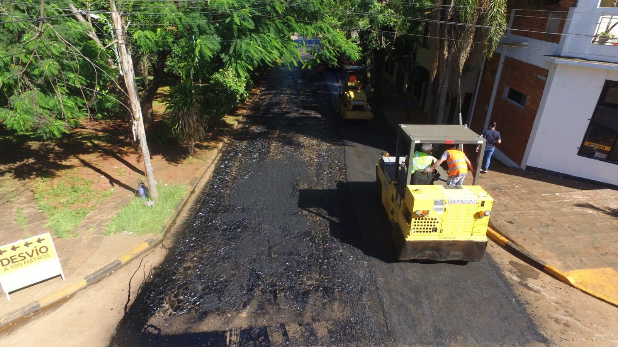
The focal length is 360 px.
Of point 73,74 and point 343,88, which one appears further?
point 343,88

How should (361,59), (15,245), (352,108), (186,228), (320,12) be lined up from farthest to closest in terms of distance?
(361,59)
(352,108)
(320,12)
(186,228)
(15,245)

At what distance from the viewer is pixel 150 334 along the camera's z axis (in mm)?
5395

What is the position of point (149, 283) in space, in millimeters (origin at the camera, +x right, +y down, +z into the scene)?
(-2877, 1984, 6516)

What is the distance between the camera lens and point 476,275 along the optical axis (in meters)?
6.59

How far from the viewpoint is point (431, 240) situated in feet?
20.8

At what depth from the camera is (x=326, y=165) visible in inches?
457

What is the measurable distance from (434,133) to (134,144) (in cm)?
1082

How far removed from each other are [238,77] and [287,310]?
1529 centimetres

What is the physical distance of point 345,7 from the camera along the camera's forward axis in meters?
17.5

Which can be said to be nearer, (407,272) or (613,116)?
(407,272)

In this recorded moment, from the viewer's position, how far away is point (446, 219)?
628 cm

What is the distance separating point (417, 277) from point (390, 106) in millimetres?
14878

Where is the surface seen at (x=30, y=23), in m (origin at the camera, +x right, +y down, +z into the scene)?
(-6.25, -3.37, 8.09)

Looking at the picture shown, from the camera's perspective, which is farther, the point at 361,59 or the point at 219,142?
the point at 361,59

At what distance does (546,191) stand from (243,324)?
8.59m

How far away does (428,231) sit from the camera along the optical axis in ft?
20.8

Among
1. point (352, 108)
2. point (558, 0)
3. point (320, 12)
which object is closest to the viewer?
point (558, 0)

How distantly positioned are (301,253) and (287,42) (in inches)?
271

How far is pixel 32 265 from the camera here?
6223 millimetres

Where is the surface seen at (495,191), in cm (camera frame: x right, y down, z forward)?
(500, 49, 967)

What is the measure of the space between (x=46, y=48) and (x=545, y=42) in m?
12.7

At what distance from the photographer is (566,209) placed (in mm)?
8742
